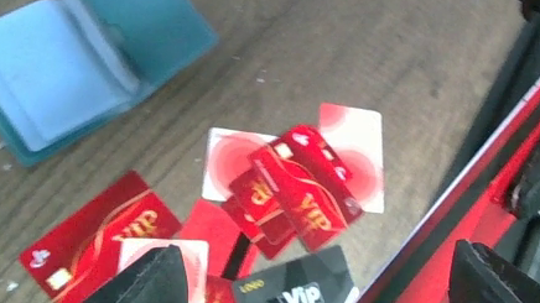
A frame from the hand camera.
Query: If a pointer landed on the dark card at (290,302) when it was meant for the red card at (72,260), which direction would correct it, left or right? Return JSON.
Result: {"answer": "left"}
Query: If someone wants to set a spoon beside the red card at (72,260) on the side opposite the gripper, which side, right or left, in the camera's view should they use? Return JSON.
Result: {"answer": "left"}
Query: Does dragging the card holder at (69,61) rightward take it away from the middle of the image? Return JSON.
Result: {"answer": "no"}
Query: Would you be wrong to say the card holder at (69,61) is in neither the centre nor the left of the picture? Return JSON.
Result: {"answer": "yes"}
